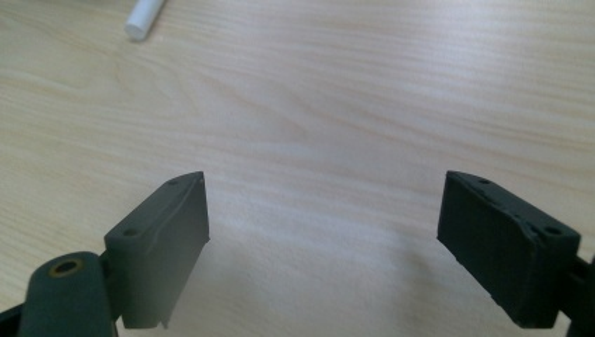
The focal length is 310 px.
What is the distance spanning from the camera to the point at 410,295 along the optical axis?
0.365 feet

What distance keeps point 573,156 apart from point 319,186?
11.4 cm

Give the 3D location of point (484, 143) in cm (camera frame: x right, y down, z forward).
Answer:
(8.7, -1.1, 14.0)

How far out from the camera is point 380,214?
0.414 ft

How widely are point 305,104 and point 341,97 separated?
0.019 m

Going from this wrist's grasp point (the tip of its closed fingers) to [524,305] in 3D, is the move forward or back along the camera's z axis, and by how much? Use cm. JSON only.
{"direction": "back", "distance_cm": 4.7}

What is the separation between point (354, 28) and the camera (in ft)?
0.595

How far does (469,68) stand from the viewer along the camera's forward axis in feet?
0.534

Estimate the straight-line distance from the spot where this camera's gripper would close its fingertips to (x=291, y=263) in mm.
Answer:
33

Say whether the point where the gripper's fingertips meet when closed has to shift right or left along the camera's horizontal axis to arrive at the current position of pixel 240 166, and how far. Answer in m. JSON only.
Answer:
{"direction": "left", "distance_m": 0.035}

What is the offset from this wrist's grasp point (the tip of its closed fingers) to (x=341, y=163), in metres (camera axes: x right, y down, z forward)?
(0.011, -0.009, 0.026)

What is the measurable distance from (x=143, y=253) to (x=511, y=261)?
0.079 metres

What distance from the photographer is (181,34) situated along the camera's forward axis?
0.185m

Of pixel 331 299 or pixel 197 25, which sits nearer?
pixel 331 299

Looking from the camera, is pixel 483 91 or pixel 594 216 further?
pixel 483 91

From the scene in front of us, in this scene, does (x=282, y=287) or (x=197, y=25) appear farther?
(x=197, y=25)

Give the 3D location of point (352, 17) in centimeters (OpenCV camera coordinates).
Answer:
(3.4, -9.2, 18.6)

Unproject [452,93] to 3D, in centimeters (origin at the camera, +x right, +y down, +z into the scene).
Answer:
(7.9, -3.8, 15.5)

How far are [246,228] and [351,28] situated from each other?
13.3 centimetres

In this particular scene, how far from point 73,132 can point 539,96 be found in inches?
9.26

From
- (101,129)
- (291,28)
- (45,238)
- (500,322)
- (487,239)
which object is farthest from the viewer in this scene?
(291,28)

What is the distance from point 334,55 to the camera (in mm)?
171

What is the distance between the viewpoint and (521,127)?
144 millimetres

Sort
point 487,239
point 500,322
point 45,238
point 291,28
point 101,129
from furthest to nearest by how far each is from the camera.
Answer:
1. point 291,28
2. point 101,129
3. point 45,238
4. point 500,322
5. point 487,239

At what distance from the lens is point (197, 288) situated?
0.115m

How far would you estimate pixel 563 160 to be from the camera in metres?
0.134

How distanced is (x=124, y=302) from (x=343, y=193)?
0.090 m
